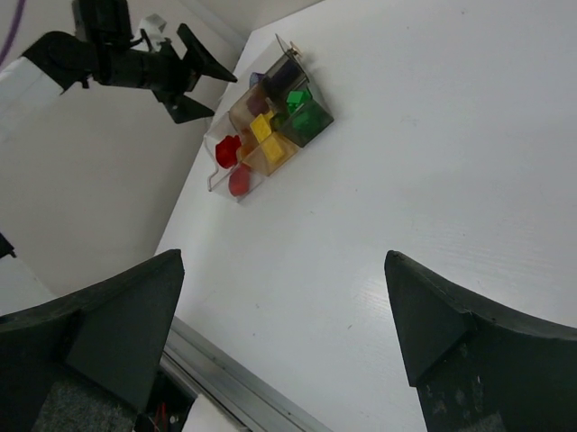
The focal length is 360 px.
Q: What is the distance between the tray near (216,180) and the metal rail near (243,387), measured point to point, in cm?
A: approximately 34.6 cm
Q: Less than 20 cm from the camera: is that where the surface at (258,400) is? Return a boolean.
A: false
Q: Distance of the surface at (148,47) from the lens, in cm?
A: approximately 58.0 cm
Q: Need depth of the metal rail near (243,387) from the camera. [cm]
A: approximately 48.4 cm
